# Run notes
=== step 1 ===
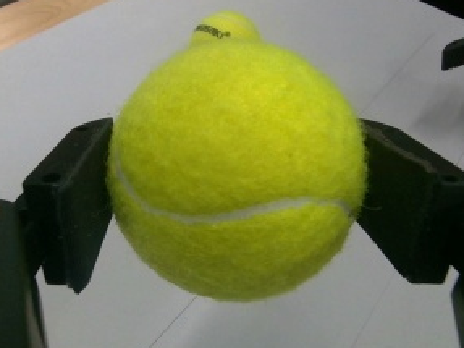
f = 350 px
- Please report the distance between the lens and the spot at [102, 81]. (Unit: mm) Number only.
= 322
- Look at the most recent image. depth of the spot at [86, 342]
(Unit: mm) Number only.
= 200
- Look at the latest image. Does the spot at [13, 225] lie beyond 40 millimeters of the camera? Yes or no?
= Yes
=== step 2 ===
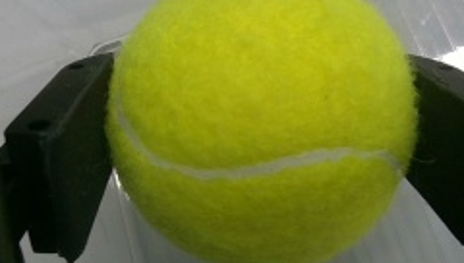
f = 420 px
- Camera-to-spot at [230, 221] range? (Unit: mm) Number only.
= 81
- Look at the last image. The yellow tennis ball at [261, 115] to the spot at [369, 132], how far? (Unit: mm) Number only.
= 22
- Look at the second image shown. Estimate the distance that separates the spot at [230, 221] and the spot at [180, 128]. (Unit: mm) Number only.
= 20
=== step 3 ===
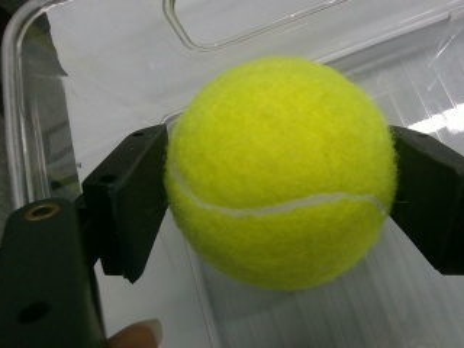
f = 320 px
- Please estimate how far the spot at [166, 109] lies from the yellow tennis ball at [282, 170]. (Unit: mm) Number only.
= 93
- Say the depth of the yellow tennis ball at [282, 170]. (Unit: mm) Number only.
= 76
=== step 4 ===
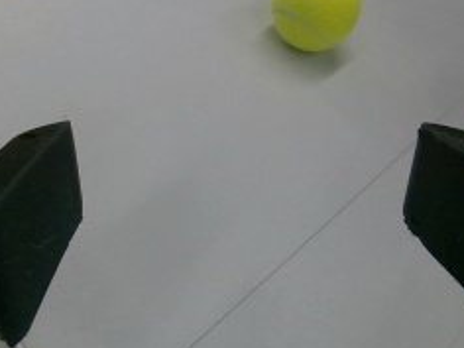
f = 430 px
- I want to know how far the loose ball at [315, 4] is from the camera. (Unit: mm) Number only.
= 306
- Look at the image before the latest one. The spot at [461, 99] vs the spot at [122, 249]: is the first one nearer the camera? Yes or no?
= No
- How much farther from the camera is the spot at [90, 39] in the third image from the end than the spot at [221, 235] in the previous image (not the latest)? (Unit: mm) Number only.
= 70
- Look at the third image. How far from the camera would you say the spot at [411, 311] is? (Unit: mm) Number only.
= 110
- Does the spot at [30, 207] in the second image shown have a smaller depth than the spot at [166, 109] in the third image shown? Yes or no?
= Yes
